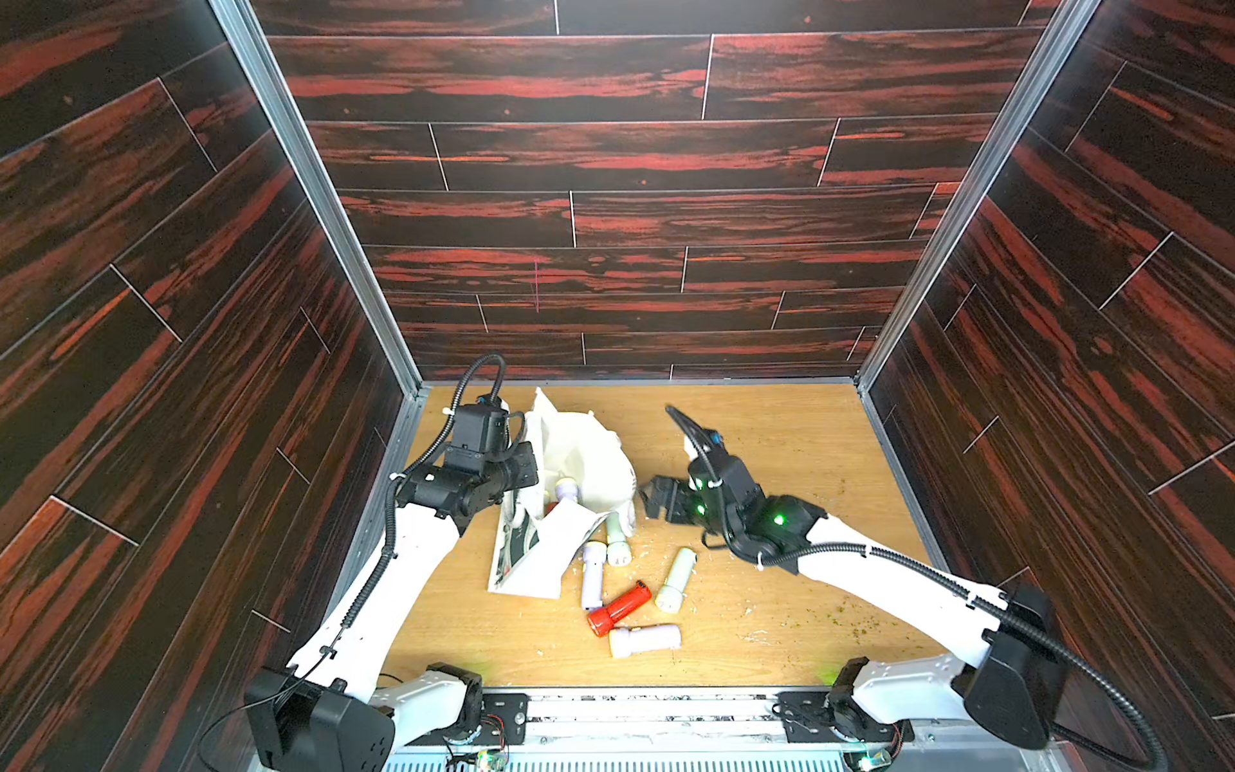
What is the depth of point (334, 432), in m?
0.932
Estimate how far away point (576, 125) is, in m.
0.780
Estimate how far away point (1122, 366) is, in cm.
60.9
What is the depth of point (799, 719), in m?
0.744
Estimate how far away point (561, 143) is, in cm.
79.5
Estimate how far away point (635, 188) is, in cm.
84.7
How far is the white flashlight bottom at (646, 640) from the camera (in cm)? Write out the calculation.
Endpoints: (611, 643), (682, 637)
Real span ≈ 12.3 cm
Span in the image = √((682 − 611)² + (643 − 637)²) = 71 px
Focal length ≈ 470 px
Distance from the camera = focal length × real span ÷ span in the image = 470 × 12.3 ÷ 71 = 81.4 cm
